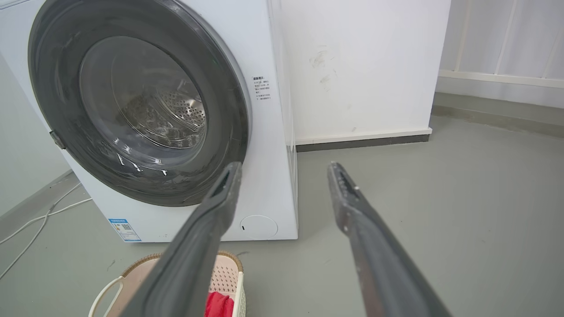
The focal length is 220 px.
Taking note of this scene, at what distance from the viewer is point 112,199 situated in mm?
639

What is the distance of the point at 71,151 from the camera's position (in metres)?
0.52

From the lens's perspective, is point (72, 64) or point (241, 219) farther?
point (241, 219)

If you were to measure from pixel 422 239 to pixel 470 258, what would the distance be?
0.393 ft

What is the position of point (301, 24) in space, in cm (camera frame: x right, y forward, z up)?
(8.7, 92.9, 56.8)

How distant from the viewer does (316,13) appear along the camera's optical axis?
0.90 m

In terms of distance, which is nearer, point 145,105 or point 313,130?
point 145,105

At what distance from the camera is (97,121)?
1.695ft

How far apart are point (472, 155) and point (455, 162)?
10.7 centimetres

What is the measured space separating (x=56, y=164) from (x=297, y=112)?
133.8cm

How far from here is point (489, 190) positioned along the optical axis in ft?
2.48

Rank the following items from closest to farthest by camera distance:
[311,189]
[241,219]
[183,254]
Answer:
[183,254], [241,219], [311,189]

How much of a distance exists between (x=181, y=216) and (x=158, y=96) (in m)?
0.35

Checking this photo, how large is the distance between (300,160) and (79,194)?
1.19m

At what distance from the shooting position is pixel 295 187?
0.69 m

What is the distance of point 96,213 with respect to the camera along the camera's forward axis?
96.2 cm

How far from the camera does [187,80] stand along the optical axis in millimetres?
462

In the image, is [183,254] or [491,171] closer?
[183,254]

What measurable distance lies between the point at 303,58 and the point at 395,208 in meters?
0.74

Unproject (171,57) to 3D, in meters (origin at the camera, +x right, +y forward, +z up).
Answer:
(-0.203, 0.397, 0.183)

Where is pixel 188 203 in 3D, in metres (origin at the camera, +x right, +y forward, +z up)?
(-0.234, 0.547, -0.118)

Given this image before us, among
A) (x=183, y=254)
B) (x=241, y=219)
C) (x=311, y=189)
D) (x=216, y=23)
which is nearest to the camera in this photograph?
(x=183, y=254)

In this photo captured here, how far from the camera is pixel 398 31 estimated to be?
34.54 inches
